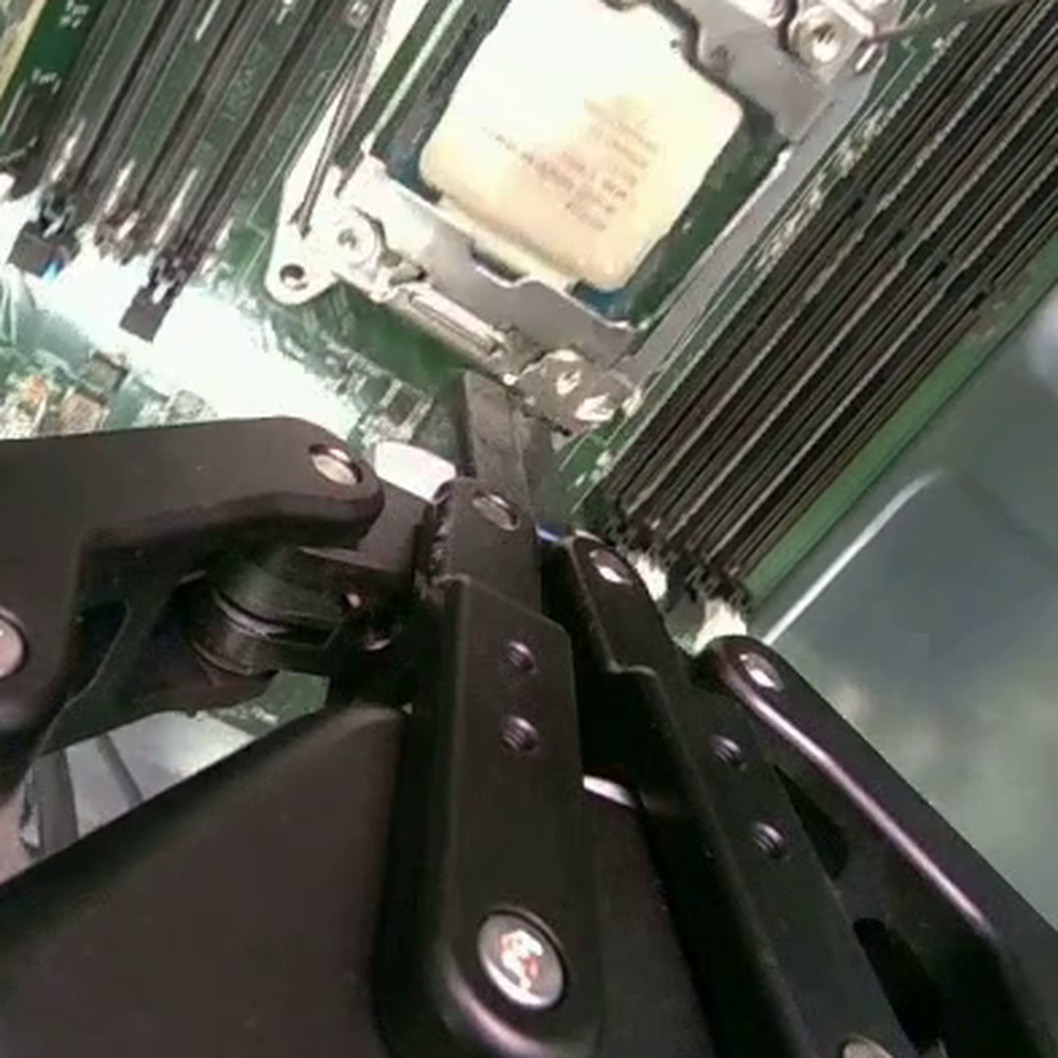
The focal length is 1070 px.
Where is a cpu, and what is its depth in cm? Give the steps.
Pixel: (588, 119)
Edges: (507, 240), (658, 14)
Apparent size = √((658 − 507)² + (240 − 14)²) = 272 px
True size ≈ 4.3 cm
Distance from the camera = focal length × true size / apparent size = 1070 × 4.3 / 272 = 16.9 cm
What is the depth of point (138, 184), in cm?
18.6
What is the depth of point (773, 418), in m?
0.209
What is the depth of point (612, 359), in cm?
19.9
